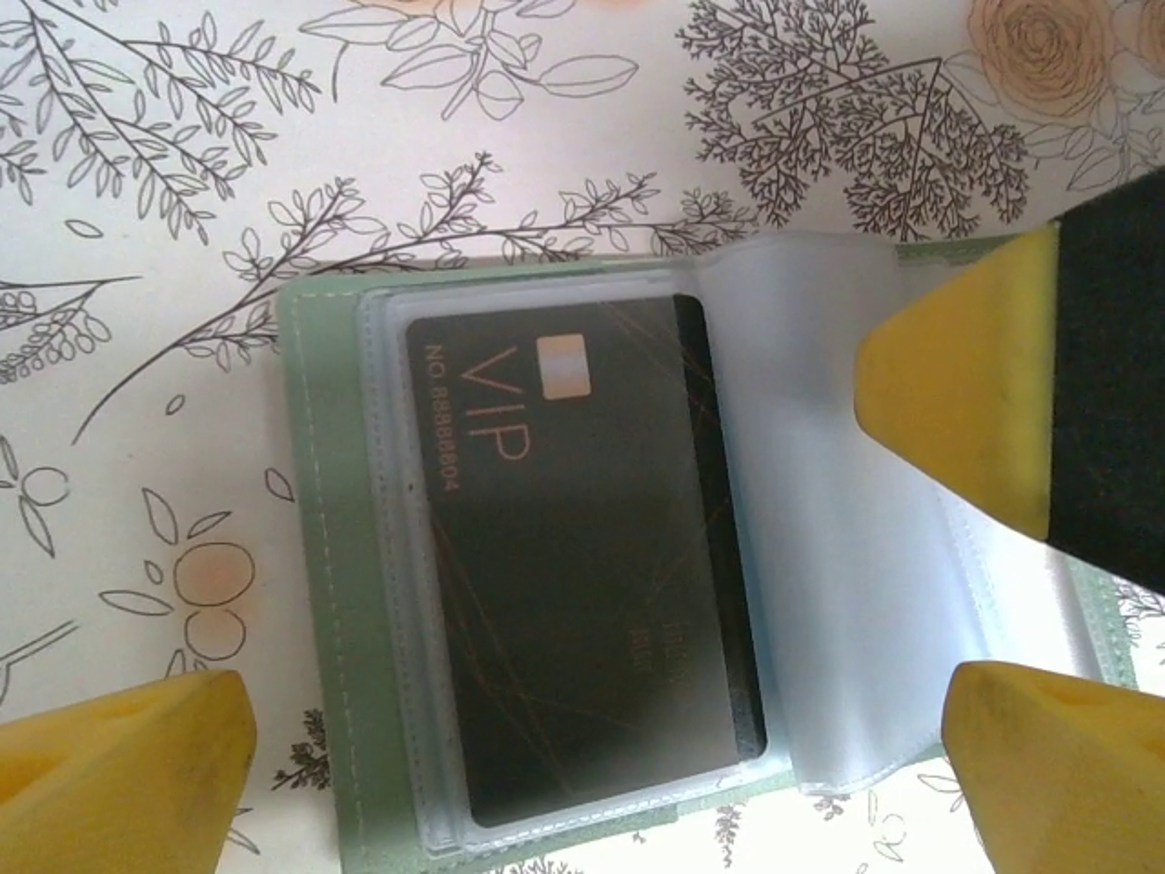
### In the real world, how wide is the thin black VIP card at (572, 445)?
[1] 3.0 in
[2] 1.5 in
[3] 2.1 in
[3] 2.1 in

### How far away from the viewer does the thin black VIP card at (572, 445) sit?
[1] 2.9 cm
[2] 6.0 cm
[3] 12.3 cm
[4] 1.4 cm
[3] 12.3 cm

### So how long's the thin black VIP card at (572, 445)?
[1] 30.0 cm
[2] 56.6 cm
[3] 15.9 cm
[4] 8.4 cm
[4] 8.4 cm

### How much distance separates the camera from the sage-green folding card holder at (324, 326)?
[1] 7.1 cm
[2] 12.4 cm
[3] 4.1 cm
[2] 12.4 cm

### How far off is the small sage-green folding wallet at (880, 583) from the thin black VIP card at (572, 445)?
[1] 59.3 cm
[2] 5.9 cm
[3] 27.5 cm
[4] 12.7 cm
[2] 5.9 cm

